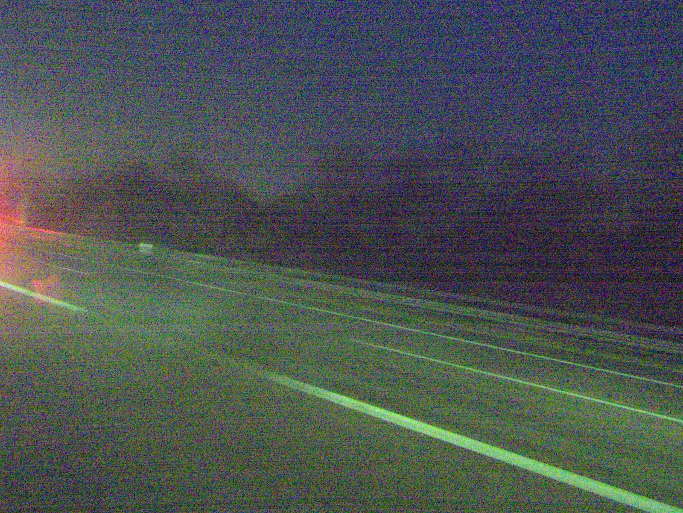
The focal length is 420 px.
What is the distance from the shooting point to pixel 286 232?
3009 cm

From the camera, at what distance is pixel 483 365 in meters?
8.25

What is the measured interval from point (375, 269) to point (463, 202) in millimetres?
6541

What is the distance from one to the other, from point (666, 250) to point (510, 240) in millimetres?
7344

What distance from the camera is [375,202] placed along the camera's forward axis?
2720 centimetres

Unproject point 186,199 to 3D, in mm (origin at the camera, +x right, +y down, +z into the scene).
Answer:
(-13070, -4626, 35941)

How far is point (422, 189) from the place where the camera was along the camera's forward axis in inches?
945

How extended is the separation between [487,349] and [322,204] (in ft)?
56.7

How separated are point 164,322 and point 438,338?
6824 millimetres

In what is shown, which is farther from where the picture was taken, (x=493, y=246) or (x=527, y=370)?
(x=493, y=246)

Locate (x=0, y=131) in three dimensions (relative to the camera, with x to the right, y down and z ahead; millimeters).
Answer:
(-28377, -9961, 35948)

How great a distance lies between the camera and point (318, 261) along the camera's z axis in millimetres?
25457

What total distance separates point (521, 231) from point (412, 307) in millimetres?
8701

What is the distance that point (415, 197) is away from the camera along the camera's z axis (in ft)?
85.2

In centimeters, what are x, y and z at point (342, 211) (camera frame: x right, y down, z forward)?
(9, -287, 2825)

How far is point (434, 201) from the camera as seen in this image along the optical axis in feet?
77.1

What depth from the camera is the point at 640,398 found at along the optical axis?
7215 millimetres

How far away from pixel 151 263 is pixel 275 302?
14.0 m

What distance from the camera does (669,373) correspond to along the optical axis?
1070 centimetres

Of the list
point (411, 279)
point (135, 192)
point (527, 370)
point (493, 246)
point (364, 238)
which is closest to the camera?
point (527, 370)

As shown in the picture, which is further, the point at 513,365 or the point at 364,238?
the point at 364,238

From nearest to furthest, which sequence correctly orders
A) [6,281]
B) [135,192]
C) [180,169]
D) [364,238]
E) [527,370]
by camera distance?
[527,370] → [6,281] → [364,238] → [180,169] → [135,192]

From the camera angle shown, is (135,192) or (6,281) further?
(135,192)
